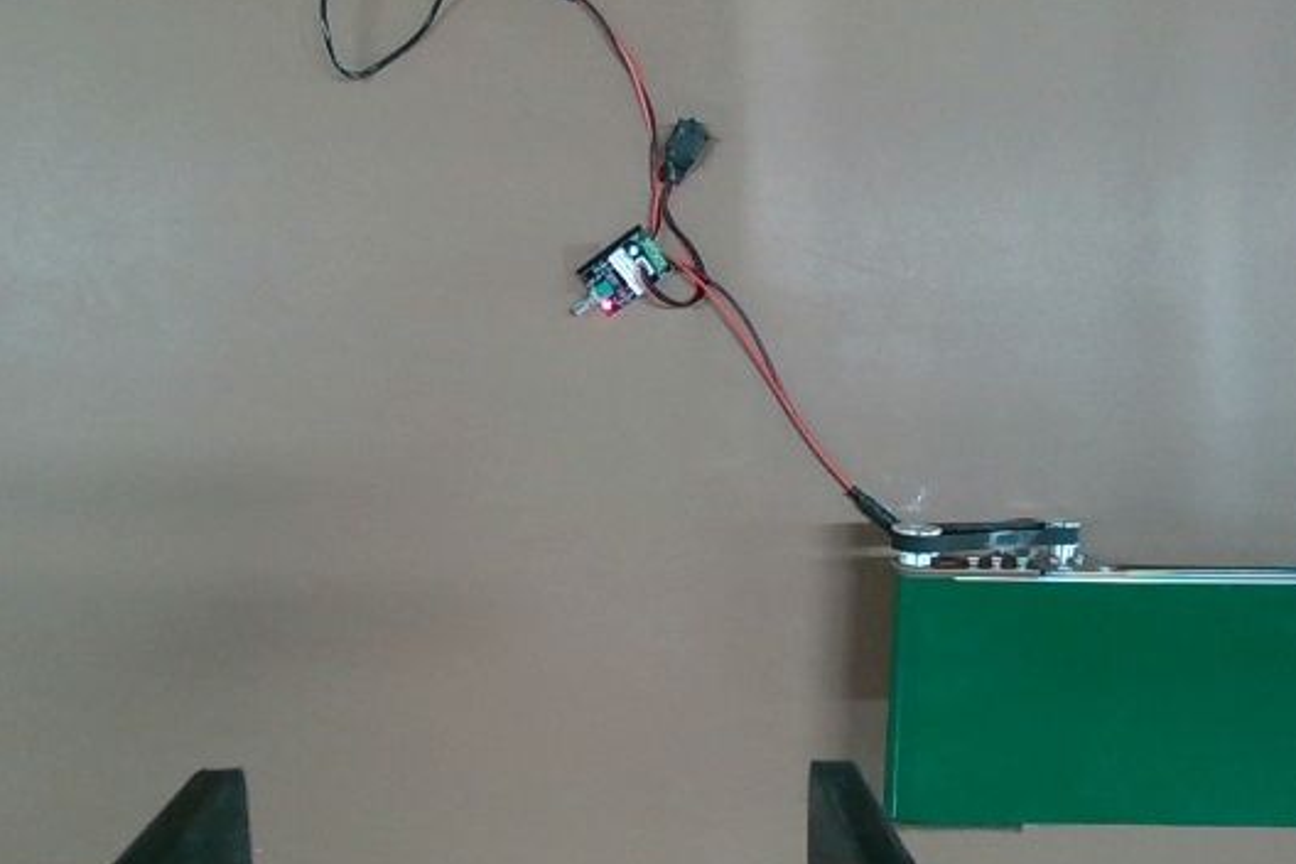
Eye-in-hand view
The longest side of the small circuit board is approximately 6.4cm.
The width across the small circuit board works out to 3.6cm.
